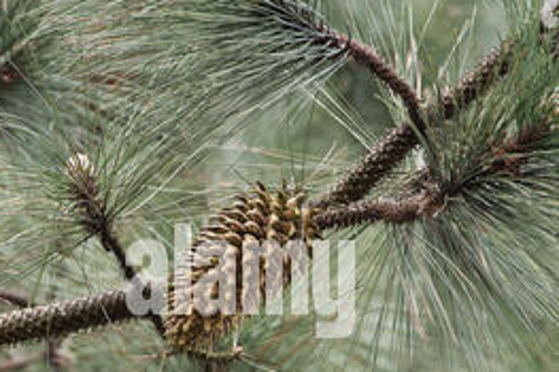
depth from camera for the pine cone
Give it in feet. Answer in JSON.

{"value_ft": 4.7}

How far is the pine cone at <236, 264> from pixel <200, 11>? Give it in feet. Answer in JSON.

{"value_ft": 0.6}

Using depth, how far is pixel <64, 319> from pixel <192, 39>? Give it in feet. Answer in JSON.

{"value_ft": 0.7}

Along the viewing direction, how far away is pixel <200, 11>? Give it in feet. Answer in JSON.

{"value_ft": 4.9}

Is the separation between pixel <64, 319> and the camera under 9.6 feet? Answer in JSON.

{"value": true}

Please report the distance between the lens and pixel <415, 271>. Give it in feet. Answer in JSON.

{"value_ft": 5.1}

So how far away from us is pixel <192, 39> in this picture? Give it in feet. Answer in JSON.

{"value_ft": 4.9}

